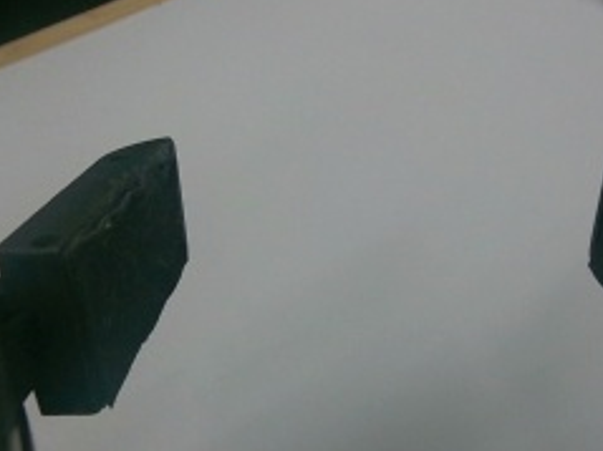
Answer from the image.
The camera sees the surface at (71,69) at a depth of 39.0 cm.
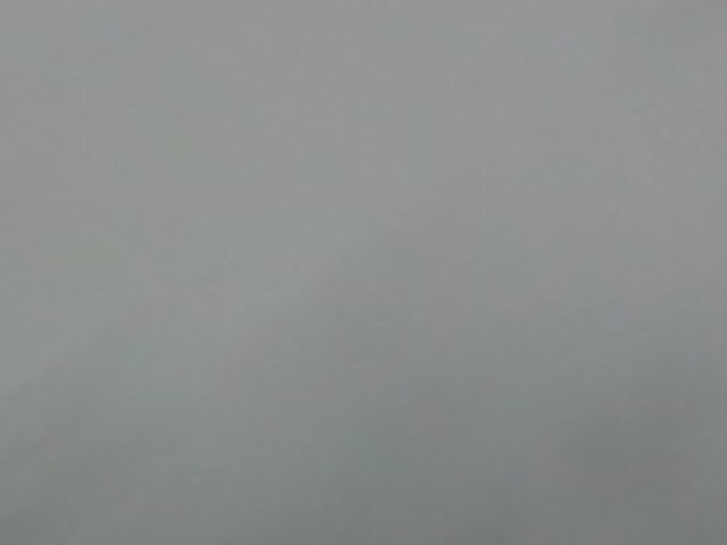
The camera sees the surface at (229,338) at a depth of 15.6 cm.
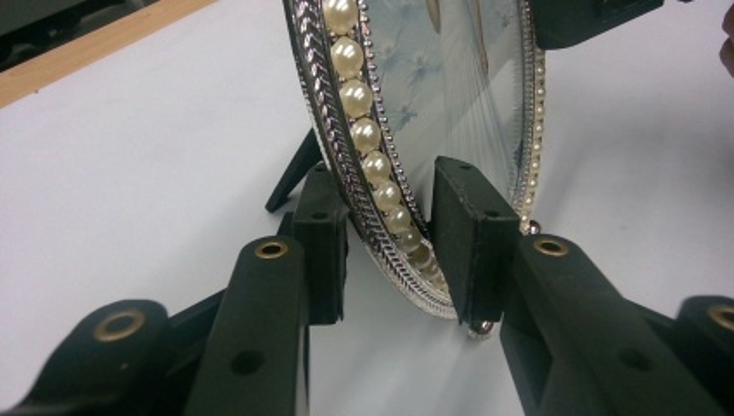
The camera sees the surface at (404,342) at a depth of 15.7 cm.
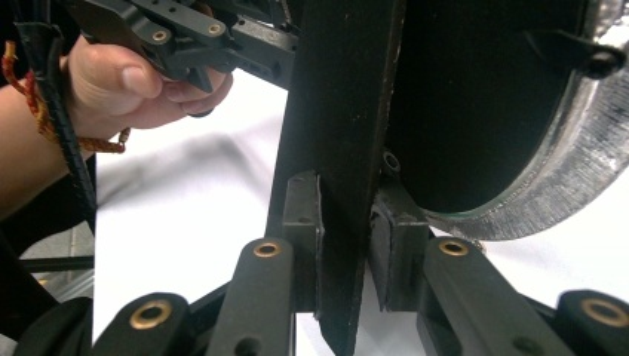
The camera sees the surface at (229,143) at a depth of 27.0 cm.
